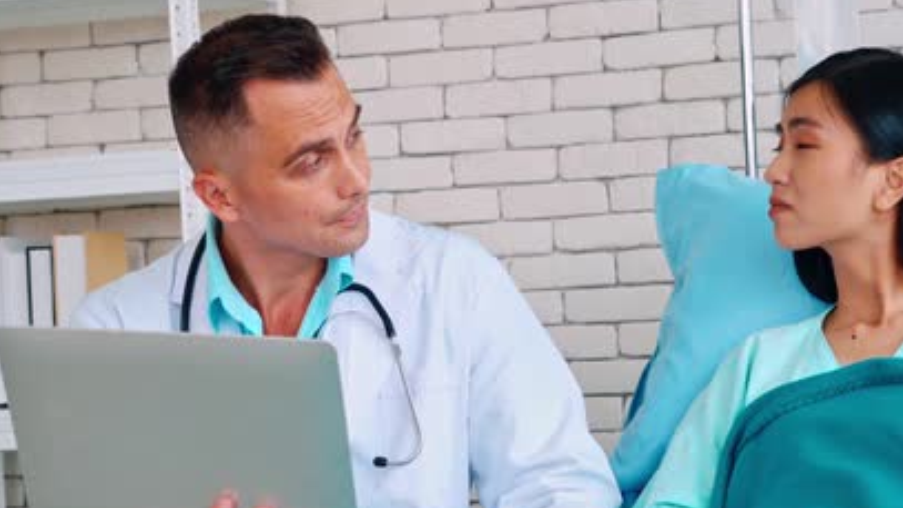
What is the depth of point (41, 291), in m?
3.195
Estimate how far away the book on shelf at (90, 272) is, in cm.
317.4
